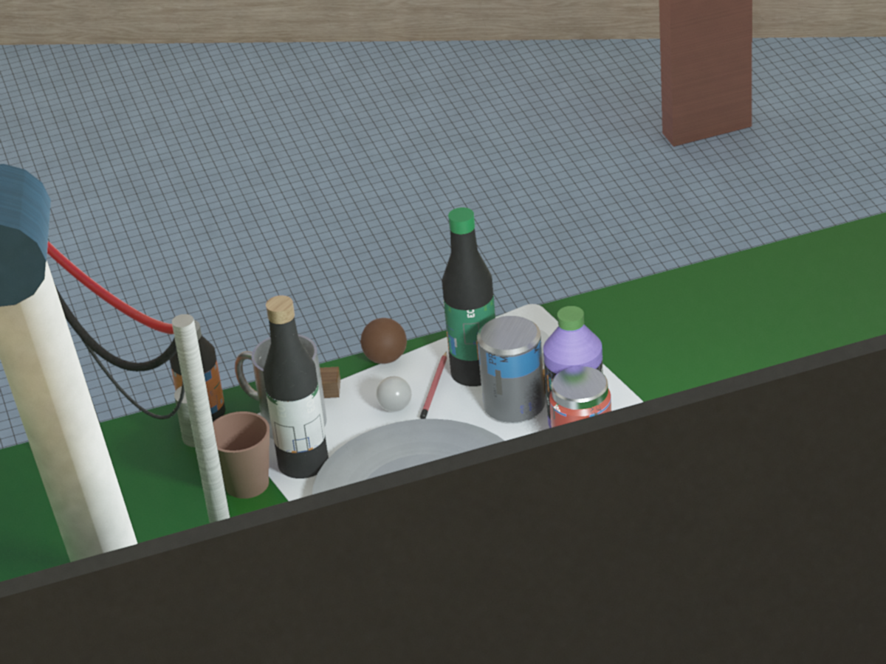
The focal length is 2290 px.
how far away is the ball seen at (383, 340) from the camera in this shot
2.78 meters
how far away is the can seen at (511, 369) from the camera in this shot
2.65 meters
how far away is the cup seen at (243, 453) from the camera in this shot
2.58 meters
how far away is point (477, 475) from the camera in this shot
2.06 meters
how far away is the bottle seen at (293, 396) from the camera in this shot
2.58 meters
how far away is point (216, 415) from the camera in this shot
2.75 meters
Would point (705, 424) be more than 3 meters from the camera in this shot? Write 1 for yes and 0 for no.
0
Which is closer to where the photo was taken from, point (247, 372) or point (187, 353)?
Point (187, 353)
